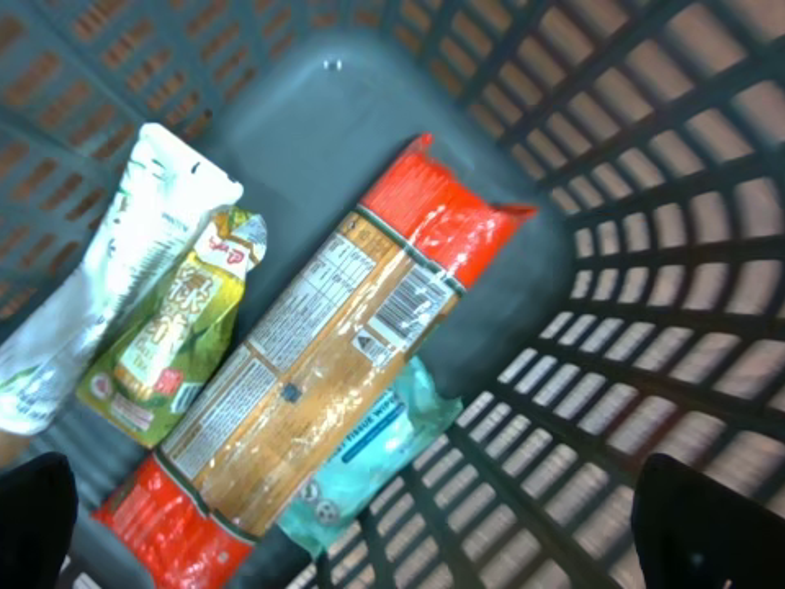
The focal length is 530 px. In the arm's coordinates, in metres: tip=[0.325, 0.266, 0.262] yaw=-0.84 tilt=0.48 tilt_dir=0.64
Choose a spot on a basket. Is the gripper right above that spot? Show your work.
Basket: at (654, 332)
Where the gripper would land: (325, 364)
Gap right in the image: about 0.145 m
Gap up in the image: about 0.022 m
Image right, in the arm's axes = (cos(yaw), sin(yaw)) = (cos(-0.84), sin(-0.84)) = (0.667, -0.745)
Image up, in the arm's axes = (-sin(yaw), cos(yaw)) = (0.745, 0.667)
Move = gap right * image right + gap up * image up = 0.145 * (0.667, -0.745) + 0.022 * (0.745, 0.667) = (0.113, -0.093) m
New position = tip + move = (0.325, 0.266) + (0.113, -0.093) = (0.438, 0.173) m
Distance to move = sqrt(0.113^2 + (-0.093)^2) = 0.146 m
Lined up (within 0.02 m)? 0.146 >= 0.02, so no
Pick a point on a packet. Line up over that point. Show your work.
Packet: at (144, 378)
Where the gripper would land: (325, 364)
Gap right in the image: about -0.096 m
Gap up in the image: about -0.008 m
Image right, in the arm's axes = (cos(yaw), sin(yaw)) = (cos(-0.84), sin(-0.84)) = (0.667, -0.745)
Image up, in the arm's axes = (-sin(yaw), cos(yaw)) = (0.745, 0.667)
Move = gap right * image right + gap up * image up = -0.096 * (0.667, -0.745) + (-0.008) * (0.745, 0.667) = (-0.070, 0.066) m
New position = tip + move = (0.325, 0.266) + (-0.070, 0.066) = (0.255, 0.332) m
Distance to move = sqrt((-0.070)^2 + 0.066^2) = 0.096 m
Lined up before the move (within 0.02 m)? 0.096 >= 0.02, so no
